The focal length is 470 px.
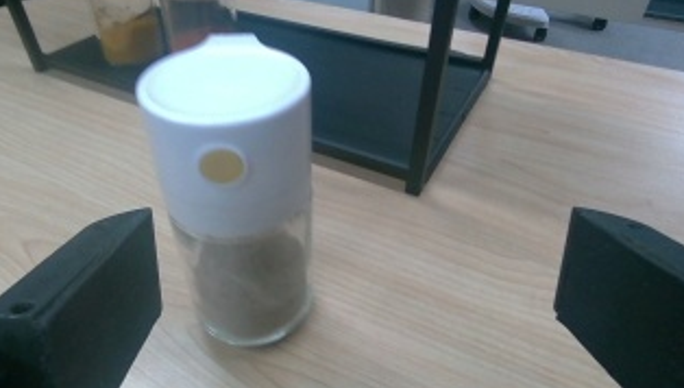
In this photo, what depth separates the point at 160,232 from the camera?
0.979 feet

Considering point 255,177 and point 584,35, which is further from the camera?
point 584,35

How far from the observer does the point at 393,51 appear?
0.501 meters

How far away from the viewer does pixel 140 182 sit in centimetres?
33.7

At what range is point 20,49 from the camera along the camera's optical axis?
0.505 metres

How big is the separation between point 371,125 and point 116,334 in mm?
333

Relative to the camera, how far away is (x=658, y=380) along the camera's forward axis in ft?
0.259

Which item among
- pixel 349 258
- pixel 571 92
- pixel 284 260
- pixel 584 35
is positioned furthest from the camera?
pixel 584 35

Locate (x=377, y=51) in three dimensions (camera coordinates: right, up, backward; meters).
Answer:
(0.037, 0.150, -0.502)

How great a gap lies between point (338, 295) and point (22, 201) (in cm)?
23.0

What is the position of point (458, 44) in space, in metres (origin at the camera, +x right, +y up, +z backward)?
(0.130, 0.168, -0.542)

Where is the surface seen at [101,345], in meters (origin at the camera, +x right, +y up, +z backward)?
(-0.036, -0.023, -0.068)

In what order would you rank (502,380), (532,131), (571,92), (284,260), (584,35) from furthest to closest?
1. (584,35)
2. (571,92)
3. (532,131)
4. (502,380)
5. (284,260)

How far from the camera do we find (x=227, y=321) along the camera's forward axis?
21.7 centimetres

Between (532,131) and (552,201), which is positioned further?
(532,131)

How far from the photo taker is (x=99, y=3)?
16.30 inches

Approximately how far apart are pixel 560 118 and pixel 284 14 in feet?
1.185

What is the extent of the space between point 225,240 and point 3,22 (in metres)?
0.582

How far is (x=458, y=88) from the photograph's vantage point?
44.0cm

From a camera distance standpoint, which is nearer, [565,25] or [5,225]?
[5,225]

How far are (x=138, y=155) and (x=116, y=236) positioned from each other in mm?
313

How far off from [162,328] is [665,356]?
22.6cm

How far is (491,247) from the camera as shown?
30.0 centimetres
